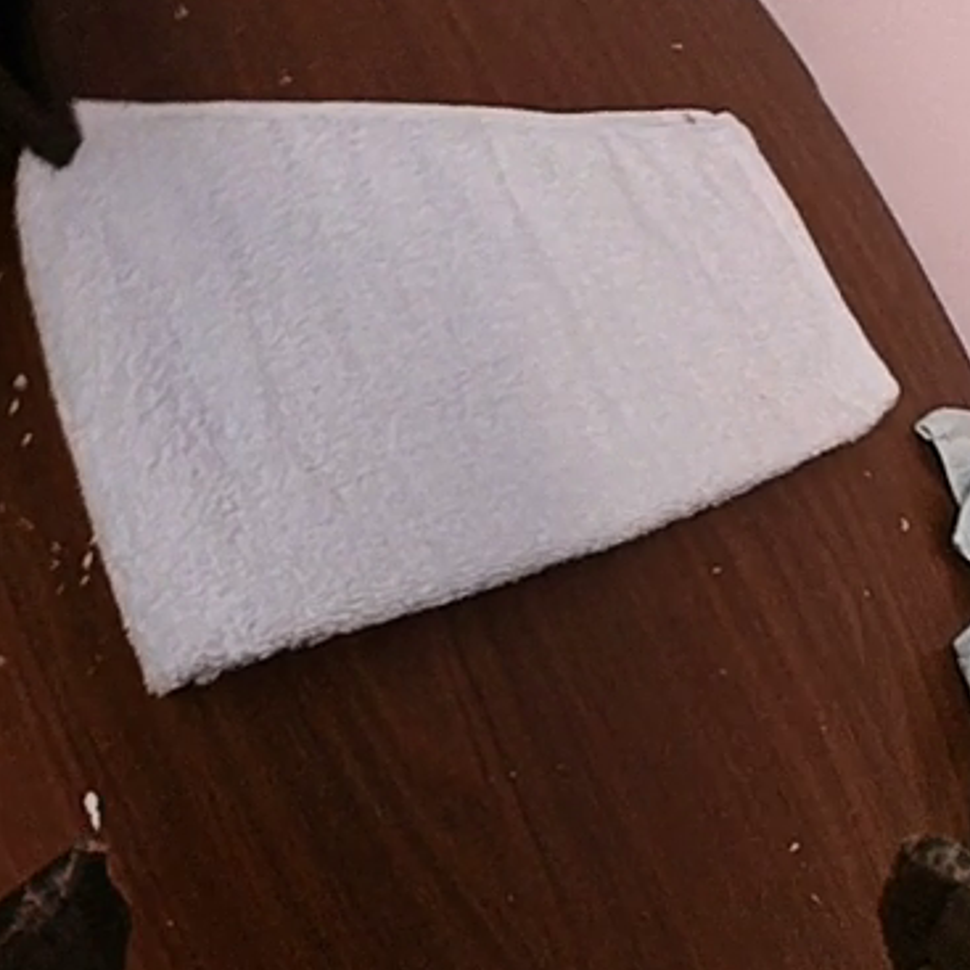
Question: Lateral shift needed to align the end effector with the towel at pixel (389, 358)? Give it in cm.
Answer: 3.3 cm left

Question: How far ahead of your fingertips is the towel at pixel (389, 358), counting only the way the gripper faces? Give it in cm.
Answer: 18.8 cm

